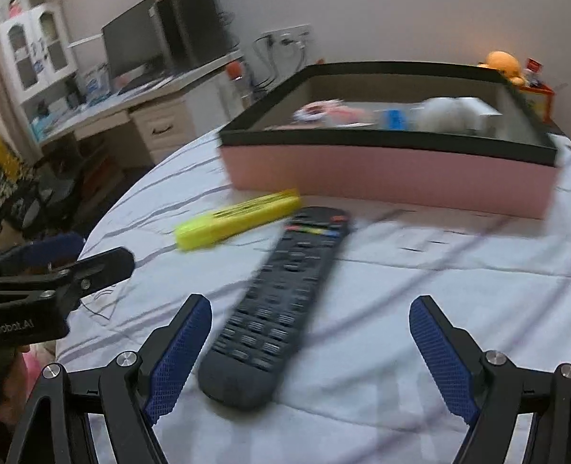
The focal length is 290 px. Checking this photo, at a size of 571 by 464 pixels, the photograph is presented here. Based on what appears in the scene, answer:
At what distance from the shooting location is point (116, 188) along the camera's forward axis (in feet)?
6.895

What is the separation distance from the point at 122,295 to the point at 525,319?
10.65 inches

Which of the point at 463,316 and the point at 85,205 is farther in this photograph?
the point at 85,205

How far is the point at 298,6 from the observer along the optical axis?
3.335 ft

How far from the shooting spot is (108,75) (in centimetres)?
153.6

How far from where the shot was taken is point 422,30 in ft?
3.005

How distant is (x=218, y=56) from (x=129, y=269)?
4.256ft

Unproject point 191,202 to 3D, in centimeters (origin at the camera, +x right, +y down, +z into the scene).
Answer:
(-9.2, -2.8, 27.5)

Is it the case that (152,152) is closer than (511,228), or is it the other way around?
(511,228)

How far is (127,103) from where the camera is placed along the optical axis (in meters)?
1.010

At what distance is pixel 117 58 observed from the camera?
1272mm

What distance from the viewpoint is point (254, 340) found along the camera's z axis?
0.457 ft

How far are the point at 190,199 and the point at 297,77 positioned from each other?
0.222 m

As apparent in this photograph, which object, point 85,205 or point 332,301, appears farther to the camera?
point 85,205

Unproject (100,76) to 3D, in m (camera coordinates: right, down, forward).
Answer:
(-1.332, -1.063, 1.551)

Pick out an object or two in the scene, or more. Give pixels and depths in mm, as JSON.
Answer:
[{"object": "pink box", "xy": [385, 176], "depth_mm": 202}, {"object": "yellow highlighter", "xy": [238, 219], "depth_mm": 220}, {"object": "black remote", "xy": [285, 300], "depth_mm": 156}, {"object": "orange plush toy", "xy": [504, 64], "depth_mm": 729}, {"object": "striped white bedspread", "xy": [480, 300], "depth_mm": 133}]

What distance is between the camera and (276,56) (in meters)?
1.216

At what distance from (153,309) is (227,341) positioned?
76mm
